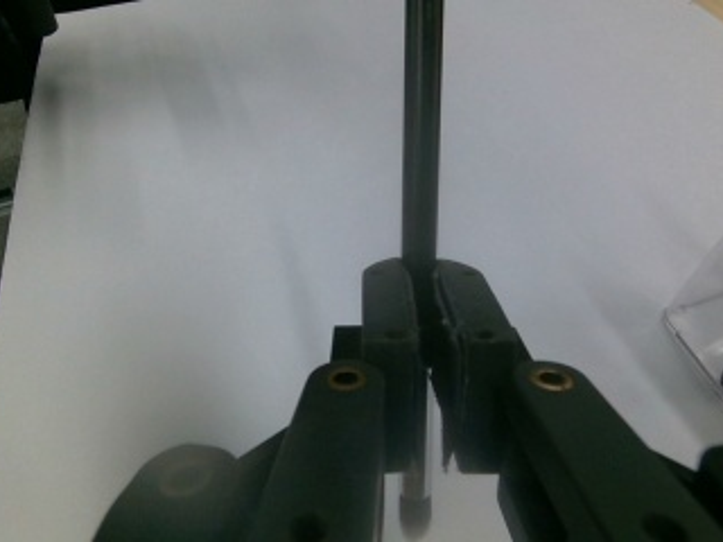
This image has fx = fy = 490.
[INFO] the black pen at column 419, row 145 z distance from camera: 3.4 inches
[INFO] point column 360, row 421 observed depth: 2.3 inches
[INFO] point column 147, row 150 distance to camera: 12.5 inches
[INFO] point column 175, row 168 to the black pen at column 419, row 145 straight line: 10.1 inches
